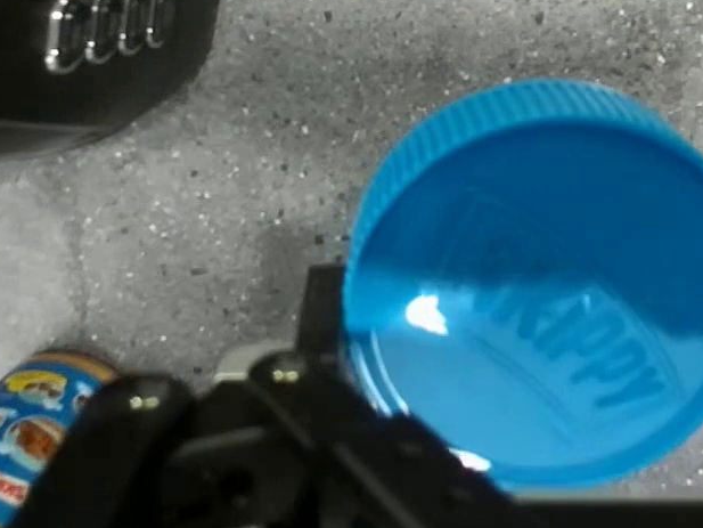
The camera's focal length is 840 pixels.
The extra depth of the point at column 195, row 35 over the point at column 434, row 294 is 14.0 centimetres.
Measured from the camera, the point at column 278, row 204 is 33.5 centimetres away.
From where the picture was taken, the point at column 463, row 23 is about 29.2 centimetres away.
The point at column 487, row 323 appears at a camera distance of 15.0 centimetres.
The point at column 212, row 152 lies at roughly 33.2 centimetres from the camera.
The 3D distance between the point at column 463, row 23 and the point at column 212, row 152 comes to 11.1 centimetres.
